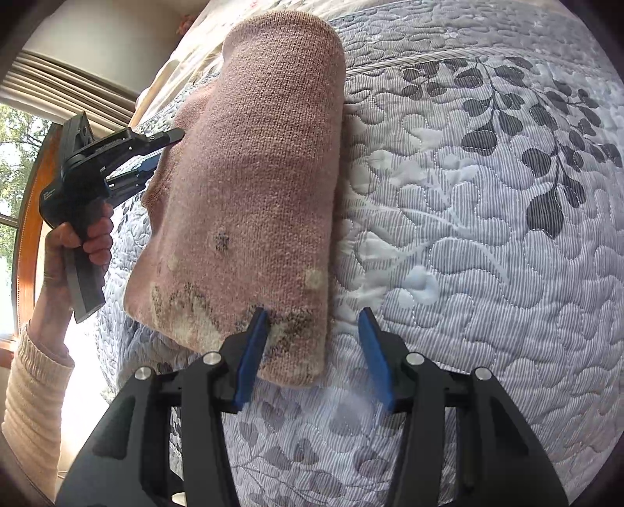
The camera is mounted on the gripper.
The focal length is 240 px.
Which has the lower depth value, pixel [384, 280] or pixel [173, 383]? pixel [173, 383]
Which is closest to the camera between pixel [197, 247] and the quilt located at [487, 233]? the quilt located at [487, 233]
Depth comparison between pixel [392, 393] and the pink knitted garment located at [249, 187]: which is farther? the pink knitted garment located at [249, 187]
Identify whichever of pixel [130, 123] and pixel [293, 98] lies farther from the camera. pixel [130, 123]
Camera-to-pixel [461, 172] range? roughly 11.5 cm
